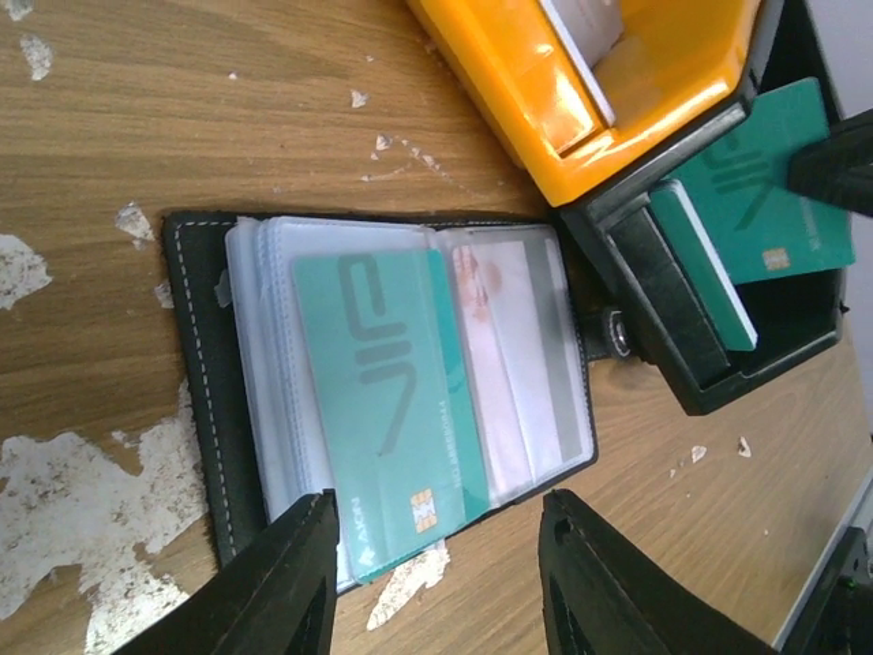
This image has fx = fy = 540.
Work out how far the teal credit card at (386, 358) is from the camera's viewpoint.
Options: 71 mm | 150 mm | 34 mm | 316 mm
150 mm
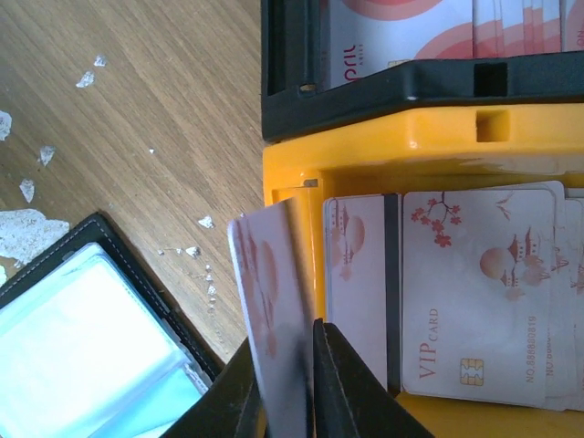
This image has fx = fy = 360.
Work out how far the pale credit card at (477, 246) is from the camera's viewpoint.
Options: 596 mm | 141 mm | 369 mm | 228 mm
141 mm
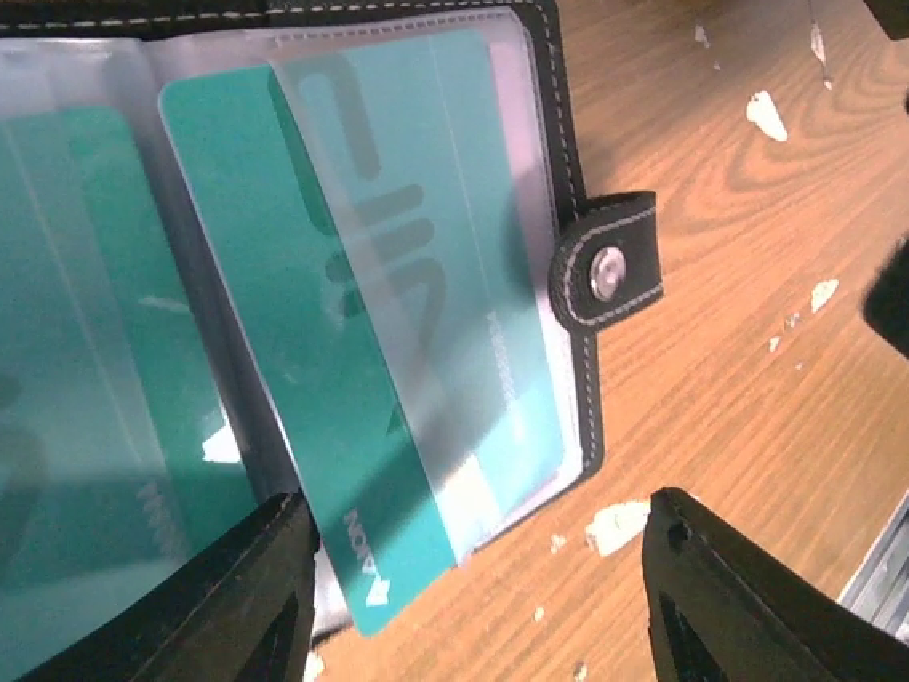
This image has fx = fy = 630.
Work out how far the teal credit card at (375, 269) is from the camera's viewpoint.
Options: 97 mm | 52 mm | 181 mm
97 mm
